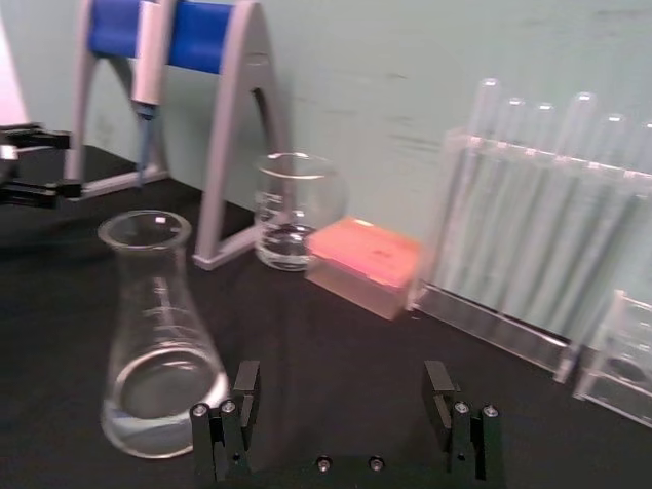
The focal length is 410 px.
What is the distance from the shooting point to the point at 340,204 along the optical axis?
524 mm

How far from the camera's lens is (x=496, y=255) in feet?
1.396

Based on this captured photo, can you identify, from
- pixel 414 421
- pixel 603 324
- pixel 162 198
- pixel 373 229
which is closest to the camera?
pixel 414 421

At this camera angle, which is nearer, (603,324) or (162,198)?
(603,324)

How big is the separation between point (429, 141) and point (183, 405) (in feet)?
1.111

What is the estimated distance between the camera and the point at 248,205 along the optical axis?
24.52 inches

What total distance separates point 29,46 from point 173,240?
0.938 meters

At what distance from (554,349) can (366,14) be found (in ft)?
1.274

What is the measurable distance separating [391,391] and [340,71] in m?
0.345

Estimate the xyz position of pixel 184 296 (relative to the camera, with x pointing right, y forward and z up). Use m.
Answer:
(-0.088, 0.251, -0.032)

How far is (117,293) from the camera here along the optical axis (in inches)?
16.01

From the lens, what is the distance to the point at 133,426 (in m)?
0.251

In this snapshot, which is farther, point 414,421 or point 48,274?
point 48,274

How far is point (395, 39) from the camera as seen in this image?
0.411m

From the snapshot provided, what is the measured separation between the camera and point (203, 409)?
135 millimetres

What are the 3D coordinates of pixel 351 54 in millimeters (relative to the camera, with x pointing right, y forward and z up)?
(28, 444, 209)

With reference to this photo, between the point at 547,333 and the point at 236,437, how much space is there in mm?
390

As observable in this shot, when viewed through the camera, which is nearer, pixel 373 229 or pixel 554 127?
pixel 554 127

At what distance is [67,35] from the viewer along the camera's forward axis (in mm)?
754

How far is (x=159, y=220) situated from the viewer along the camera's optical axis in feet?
0.792

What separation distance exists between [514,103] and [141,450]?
40.7 cm

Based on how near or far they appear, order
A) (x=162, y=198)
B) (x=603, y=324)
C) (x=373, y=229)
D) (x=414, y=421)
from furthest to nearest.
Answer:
(x=162, y=198), (x=373, y=229), (x=603, y=324), (x=414, y=421)

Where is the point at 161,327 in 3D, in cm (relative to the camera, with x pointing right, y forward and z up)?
(-10.0, 24.4, -5.0)
